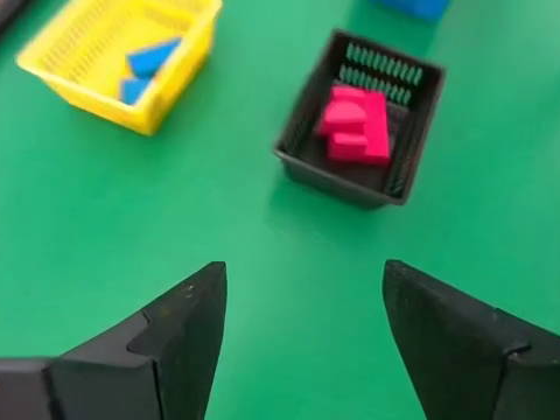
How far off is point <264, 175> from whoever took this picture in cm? 33.4 cm
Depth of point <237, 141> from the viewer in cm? 34.6 cm
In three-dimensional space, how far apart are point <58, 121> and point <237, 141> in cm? 16.3 cm
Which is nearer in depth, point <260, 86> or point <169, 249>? Point <169, 249>
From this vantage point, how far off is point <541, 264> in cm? 31.6 cm
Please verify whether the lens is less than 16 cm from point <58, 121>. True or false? False
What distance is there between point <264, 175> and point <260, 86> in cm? 9.9 cm
